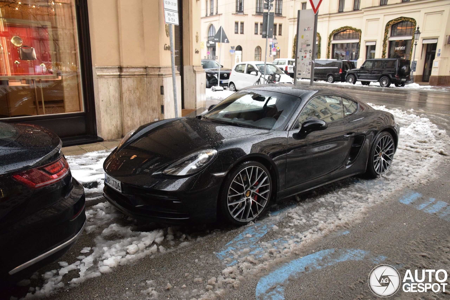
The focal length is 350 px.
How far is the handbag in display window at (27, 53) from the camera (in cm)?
681.6
